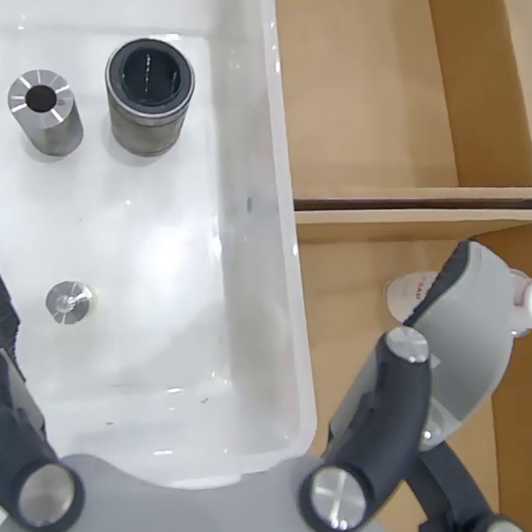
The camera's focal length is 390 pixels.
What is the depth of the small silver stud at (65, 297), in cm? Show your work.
Actual span ≈ 2.6 cm
Edge pixels: (54, 286), (85, 317)
Apparent span = √((85 - 54)² + (317 - 286)²) = 44 px
Distance from the camera = focal length × actual span / apparent span = 390 × 2.6 / 44 = 23.0 cm
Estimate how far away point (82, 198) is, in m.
0.279
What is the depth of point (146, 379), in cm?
26.8
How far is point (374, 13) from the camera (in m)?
0.341
